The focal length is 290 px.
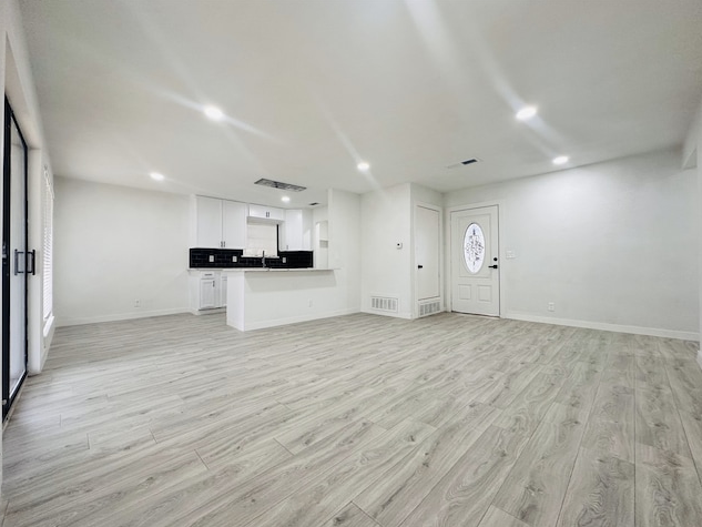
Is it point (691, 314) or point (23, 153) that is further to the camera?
point (691, 314)

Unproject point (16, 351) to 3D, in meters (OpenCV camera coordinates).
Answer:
(-2.85, 0.74, 2.51)

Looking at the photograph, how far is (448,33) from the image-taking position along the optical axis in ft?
6.48

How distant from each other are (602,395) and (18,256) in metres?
4.97

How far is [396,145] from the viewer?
384 centimetres

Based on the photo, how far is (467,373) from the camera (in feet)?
9.10

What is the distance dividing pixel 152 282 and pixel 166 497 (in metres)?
5.84

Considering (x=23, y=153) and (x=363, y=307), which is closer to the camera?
(x=23, y=153)

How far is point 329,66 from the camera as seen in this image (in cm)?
230

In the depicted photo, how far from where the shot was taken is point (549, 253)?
4932mm

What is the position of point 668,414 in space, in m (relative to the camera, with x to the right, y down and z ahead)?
(2.17, 1.03, 2.01)

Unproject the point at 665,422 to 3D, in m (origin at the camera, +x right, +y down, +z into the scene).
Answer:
(2.05, 1.03, 1.92)

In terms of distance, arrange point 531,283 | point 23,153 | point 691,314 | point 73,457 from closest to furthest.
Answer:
point 73,457
point 23,153
point 691,314
point 531,283

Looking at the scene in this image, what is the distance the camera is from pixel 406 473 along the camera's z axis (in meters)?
1.46

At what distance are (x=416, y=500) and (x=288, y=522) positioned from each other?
543mm

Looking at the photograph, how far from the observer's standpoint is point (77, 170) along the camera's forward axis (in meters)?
4.77

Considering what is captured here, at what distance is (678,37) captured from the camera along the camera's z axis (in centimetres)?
203

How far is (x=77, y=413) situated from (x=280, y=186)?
15.1 feet

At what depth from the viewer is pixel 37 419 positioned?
1995mm

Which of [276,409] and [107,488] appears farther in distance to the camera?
[276,409]

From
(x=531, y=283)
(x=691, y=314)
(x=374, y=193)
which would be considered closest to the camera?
(x=691, y=314)

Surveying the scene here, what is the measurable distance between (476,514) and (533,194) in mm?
5231

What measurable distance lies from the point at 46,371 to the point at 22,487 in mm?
2138
